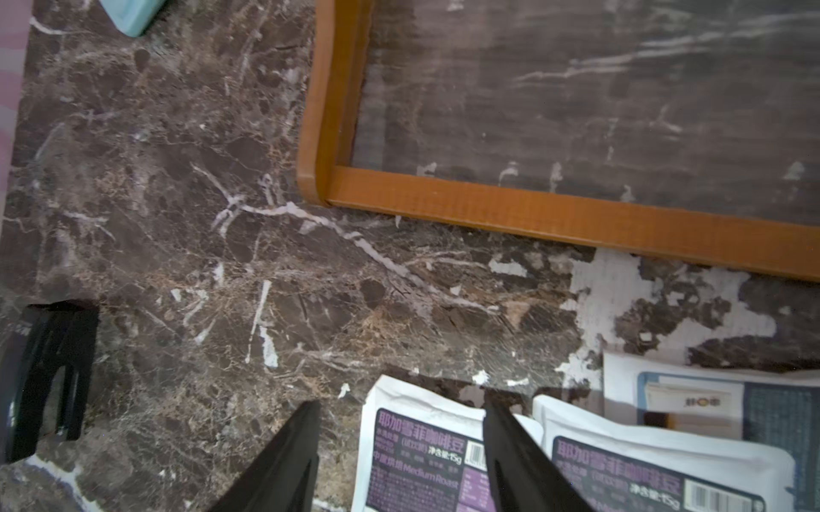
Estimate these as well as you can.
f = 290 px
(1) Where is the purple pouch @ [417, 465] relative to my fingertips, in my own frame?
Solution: right by 9 mm, down by 83 mm, forward by 31 mm
